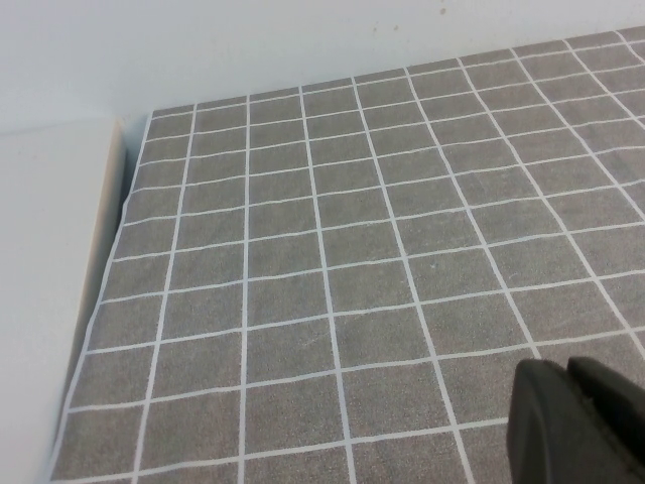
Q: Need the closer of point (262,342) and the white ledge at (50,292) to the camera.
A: point (262,342)
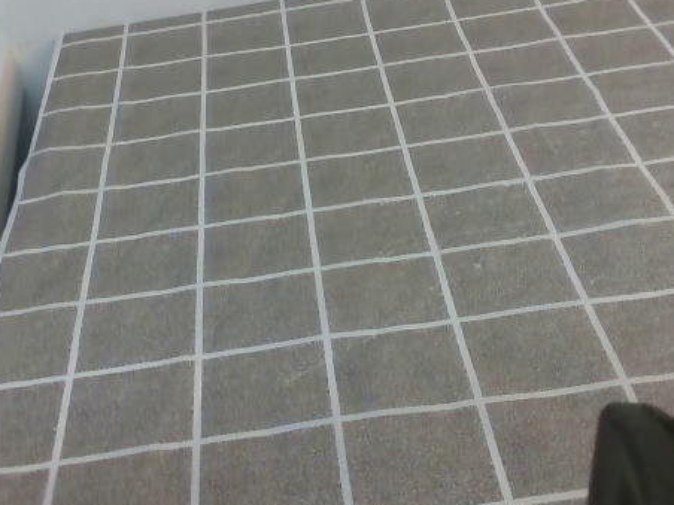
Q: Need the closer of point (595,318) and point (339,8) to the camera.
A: point (595,318)
